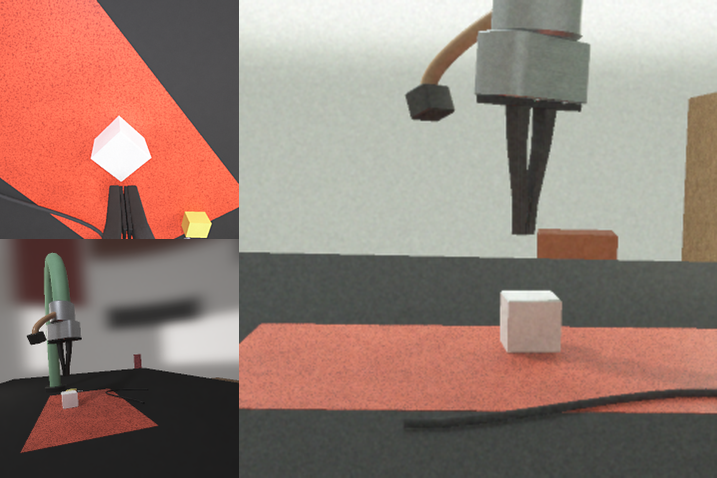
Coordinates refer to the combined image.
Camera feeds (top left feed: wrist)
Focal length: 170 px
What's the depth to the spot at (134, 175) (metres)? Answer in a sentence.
In camera coordinates, the spot at (134, 175) has a depth of 0.218 metres.
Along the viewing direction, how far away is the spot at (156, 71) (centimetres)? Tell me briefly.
The depth of the spot at (156, 71) is 17.1 centimetres.
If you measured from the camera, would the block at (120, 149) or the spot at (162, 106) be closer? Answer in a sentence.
Between the block at (120, 149) and the spot at (162, 106), the one closer to the camera is the block at (120, 149).
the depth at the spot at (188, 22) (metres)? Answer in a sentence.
The distance between the lens and the spot at (188, 22) is 0.156 metres.
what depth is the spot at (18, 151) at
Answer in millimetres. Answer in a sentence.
From the viewpoint of this photo, the spot at (18, 151) is 198 millimetres away.
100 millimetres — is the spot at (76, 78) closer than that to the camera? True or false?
false
